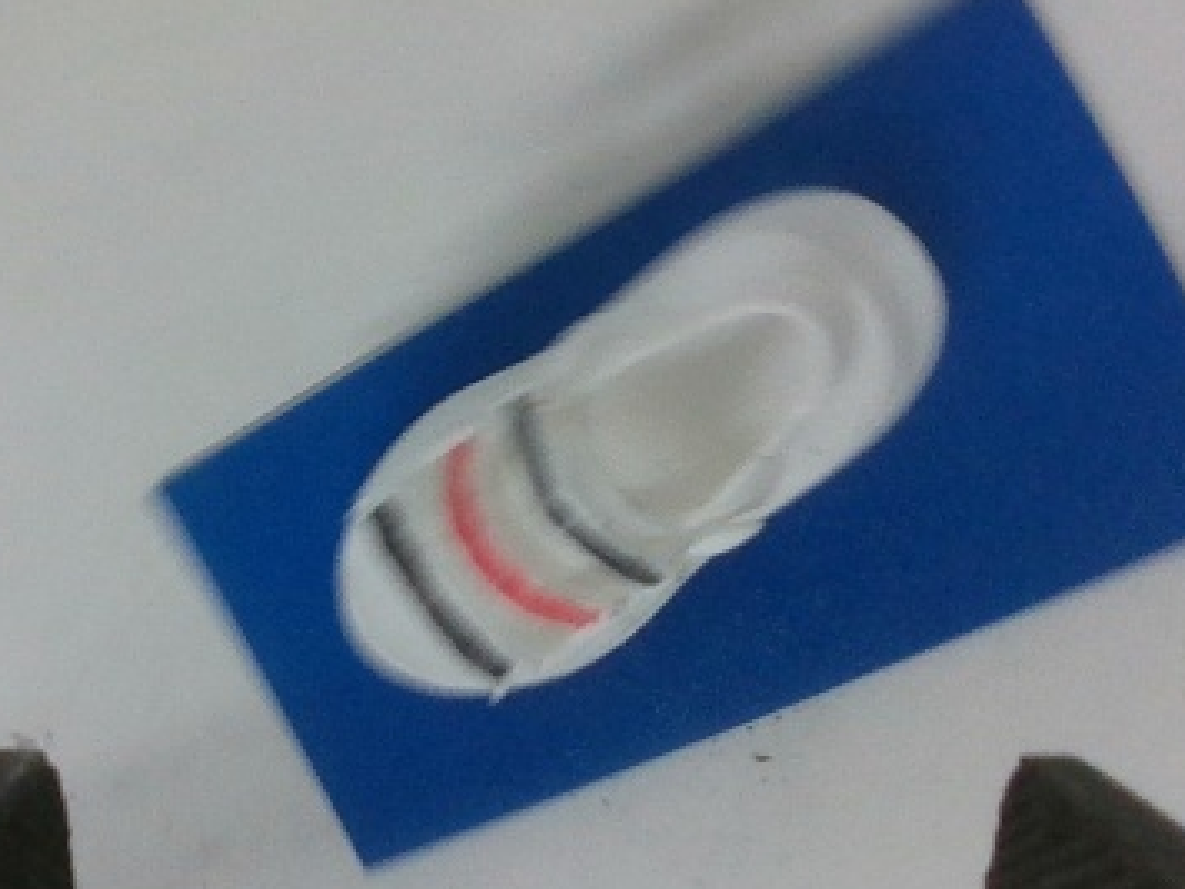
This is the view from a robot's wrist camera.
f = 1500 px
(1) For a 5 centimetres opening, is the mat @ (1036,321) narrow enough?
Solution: No.
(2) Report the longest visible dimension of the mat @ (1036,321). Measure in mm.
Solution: 188 millimetres.
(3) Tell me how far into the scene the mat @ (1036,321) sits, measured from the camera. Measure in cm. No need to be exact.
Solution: 25 centimetres.
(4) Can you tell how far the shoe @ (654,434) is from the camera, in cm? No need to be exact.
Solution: 25 centimetres.
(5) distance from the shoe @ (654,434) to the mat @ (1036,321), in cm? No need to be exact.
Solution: 7 centimetres.
